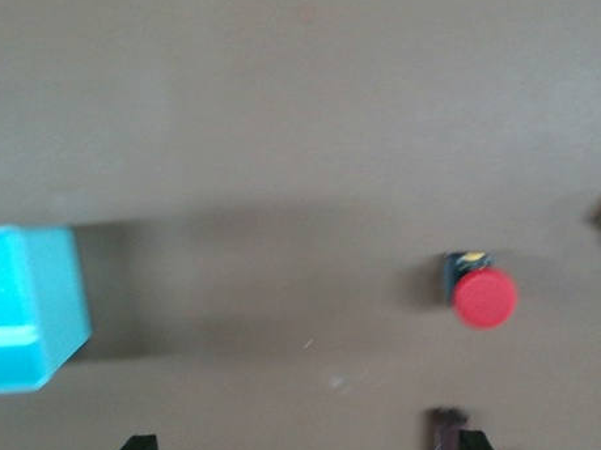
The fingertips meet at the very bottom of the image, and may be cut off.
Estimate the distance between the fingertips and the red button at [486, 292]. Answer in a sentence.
Right now, the red button at [486, 292] is 0.187 m from the gripper tips.
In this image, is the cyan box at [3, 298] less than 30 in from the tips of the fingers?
yes
